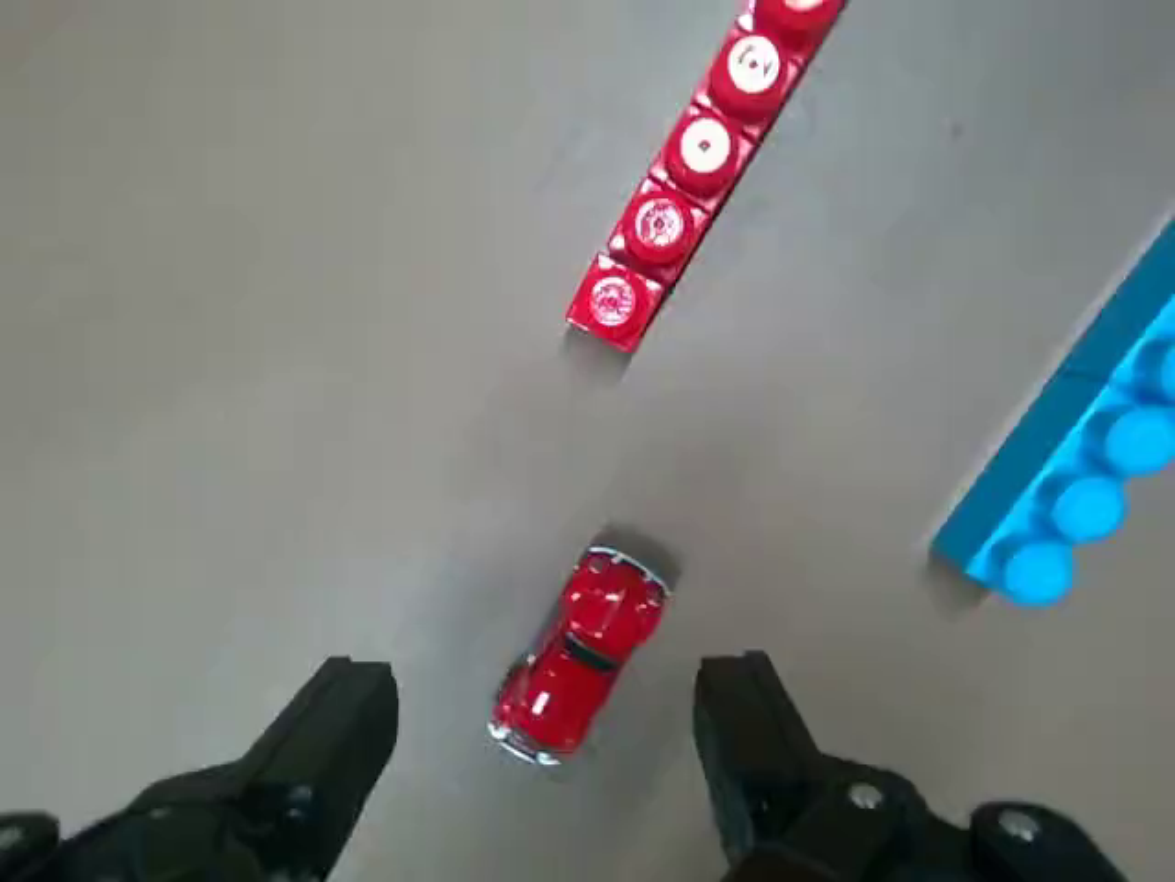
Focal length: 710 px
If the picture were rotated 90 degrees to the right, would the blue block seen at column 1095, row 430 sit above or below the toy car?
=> below
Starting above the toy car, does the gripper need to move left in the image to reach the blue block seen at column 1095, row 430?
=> no
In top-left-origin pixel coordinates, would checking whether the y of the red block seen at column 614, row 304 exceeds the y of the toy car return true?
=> no
